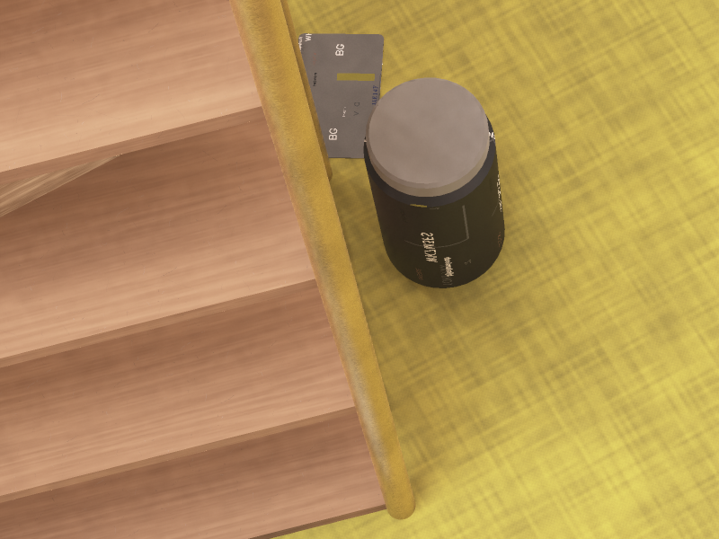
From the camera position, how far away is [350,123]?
1435 mm

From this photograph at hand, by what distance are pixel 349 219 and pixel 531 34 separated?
16.6cm

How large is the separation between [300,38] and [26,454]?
1.284ft

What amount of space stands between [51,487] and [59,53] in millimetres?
357

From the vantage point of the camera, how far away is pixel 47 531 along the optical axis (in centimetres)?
134.3

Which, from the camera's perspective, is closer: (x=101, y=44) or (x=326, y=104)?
(x=101, y=44)

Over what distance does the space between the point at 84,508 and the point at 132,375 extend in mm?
179

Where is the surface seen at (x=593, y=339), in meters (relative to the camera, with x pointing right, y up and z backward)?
(0.137, -0.041, -1.365)

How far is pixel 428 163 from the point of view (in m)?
1.261

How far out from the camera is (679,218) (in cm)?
138.9

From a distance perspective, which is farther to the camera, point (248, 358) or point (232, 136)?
point (248, 358)

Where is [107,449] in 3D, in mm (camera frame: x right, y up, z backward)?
(-128, -91, -1179)

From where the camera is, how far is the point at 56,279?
1.033 meters

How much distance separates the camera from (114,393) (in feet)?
3.905

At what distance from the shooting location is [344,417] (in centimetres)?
135.1

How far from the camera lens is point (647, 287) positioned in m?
1.374

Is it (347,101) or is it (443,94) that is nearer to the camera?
(443,94)
